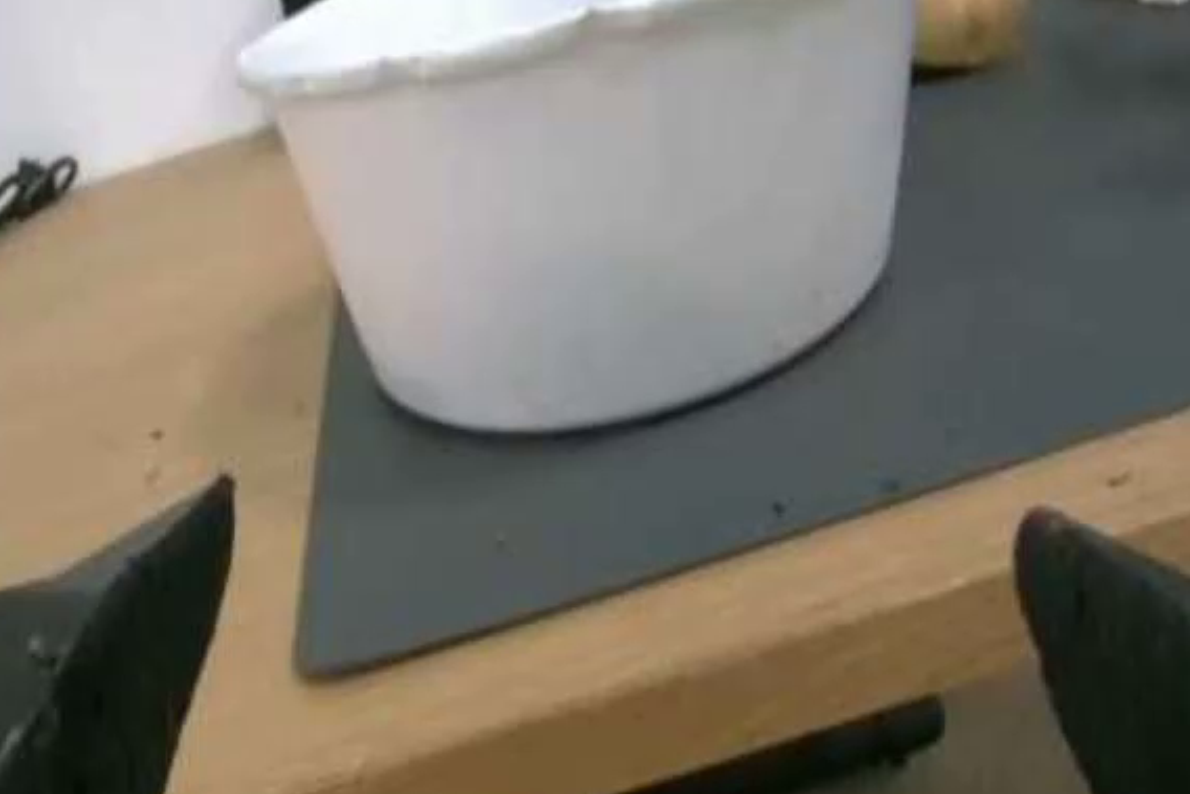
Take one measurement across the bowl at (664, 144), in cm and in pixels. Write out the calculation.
True size ≈ 17.6 cm
Edges: (326, 248), (911, 69)
Apparent size = √((911 - 326)² + (248 - 69)²) = 612 px
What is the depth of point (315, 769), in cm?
22.8
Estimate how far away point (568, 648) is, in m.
0.237
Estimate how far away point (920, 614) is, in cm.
22.5
